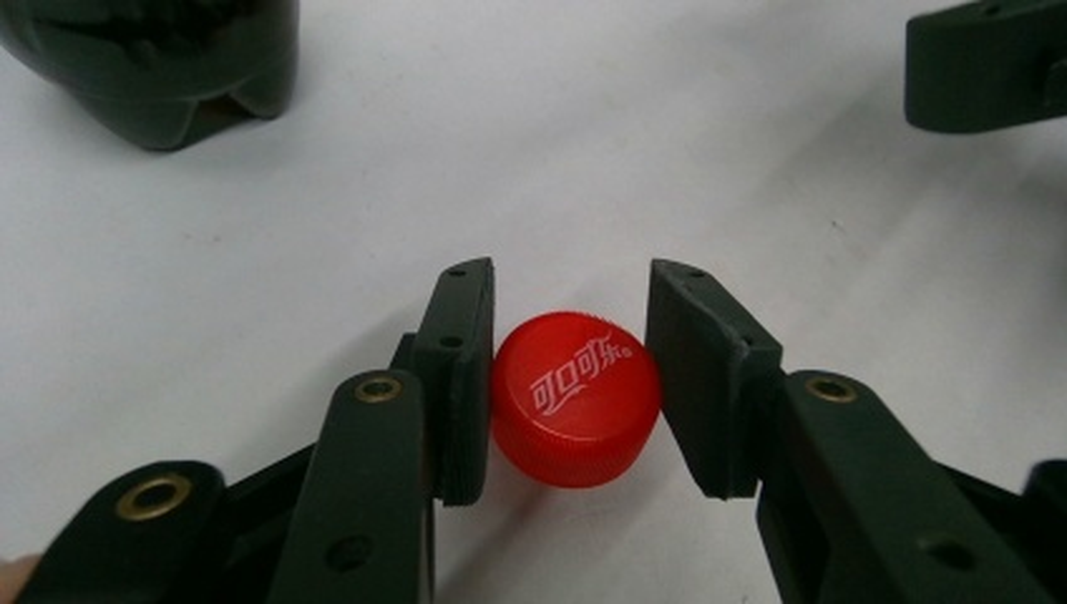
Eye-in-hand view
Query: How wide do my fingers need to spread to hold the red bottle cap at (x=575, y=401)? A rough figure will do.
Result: Approximately 3 cm.
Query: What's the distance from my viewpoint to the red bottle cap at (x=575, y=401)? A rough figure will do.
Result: The red bottle cap at (x=575, y=401) sits about 9 cm away.
